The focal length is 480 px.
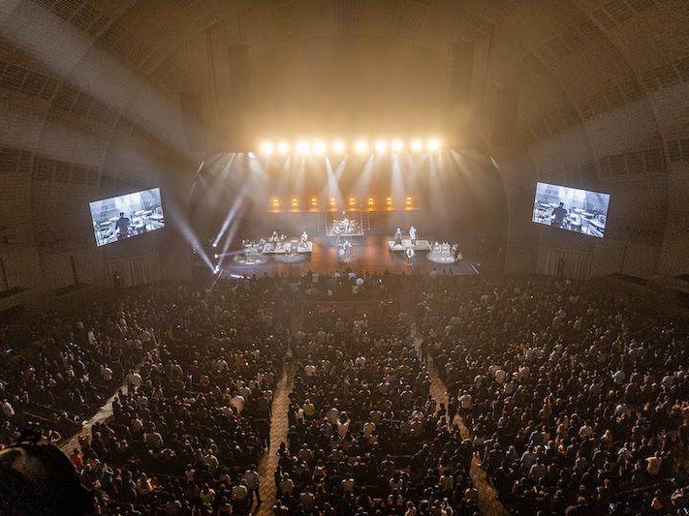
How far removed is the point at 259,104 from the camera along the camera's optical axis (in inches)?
913

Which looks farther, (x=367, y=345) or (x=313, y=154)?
(x=313, y=154)

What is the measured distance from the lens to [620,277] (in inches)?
820

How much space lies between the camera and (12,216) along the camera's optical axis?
1815 centimetres

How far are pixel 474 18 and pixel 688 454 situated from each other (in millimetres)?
15778

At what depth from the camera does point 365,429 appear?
1089 cm

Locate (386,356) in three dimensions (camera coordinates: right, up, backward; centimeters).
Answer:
(120, -286, -1396)

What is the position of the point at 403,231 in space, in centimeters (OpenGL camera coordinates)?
(396, 176, -3235)

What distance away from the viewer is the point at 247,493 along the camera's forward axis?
9.49 meters

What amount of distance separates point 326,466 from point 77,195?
1685cm

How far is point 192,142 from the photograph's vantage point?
71.3 ft

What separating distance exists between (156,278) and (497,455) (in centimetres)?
1946

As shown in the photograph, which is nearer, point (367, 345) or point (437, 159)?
point (367, 345)

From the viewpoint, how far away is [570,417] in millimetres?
11230

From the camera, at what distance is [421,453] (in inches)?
397

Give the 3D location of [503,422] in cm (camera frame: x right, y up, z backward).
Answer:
(356, -369, -1085)

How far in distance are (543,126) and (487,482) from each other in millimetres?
16476

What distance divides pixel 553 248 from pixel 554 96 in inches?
301

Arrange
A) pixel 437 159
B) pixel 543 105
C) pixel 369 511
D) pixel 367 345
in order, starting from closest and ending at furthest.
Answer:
pixel 369 511 < pixel 367 345 < pixel 543 105 < pixel 437 159

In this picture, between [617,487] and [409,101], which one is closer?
[617,487]

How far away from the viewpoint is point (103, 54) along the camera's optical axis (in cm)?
1709

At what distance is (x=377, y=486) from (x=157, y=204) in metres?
18.4

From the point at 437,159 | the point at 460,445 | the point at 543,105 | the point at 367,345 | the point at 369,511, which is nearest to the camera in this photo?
the point at 369,511
